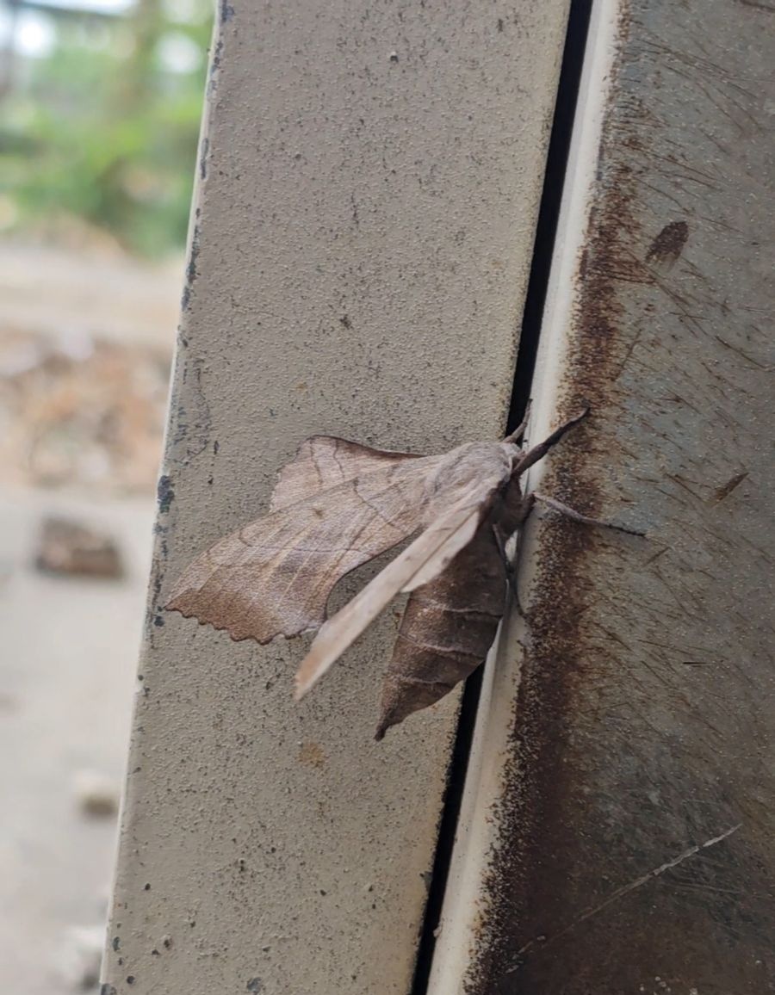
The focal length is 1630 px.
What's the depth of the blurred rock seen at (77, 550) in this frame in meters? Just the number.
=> 1.83
